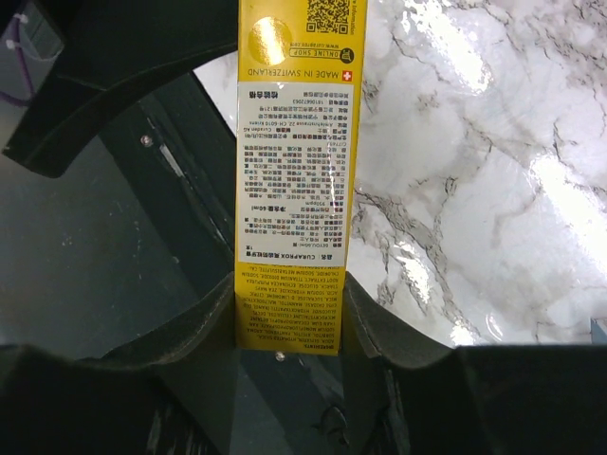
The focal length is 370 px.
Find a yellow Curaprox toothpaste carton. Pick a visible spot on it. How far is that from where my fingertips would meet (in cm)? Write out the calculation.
Where the fingertips would meet: pixel (290, 278), depth ≈ 14.9 cm
Yellow Curaprox toothpaste carton: pixel (300, 46), depth ≈ 10.2 cm
Ahead = object depth − fingertip depth = 10.2 − 14.9 = -4.7 cm
Right of the fingertips ≈ 0.4 cm
Down from the fingertips ≈ -7.0 cm
Straight-line distance = √(ahead² + right² + down²) = √((-4.7)² + 0.4² + (-7.0)²) = 8.4 cm
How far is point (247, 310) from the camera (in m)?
0.12
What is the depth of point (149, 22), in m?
0.13
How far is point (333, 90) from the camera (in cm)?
10.5
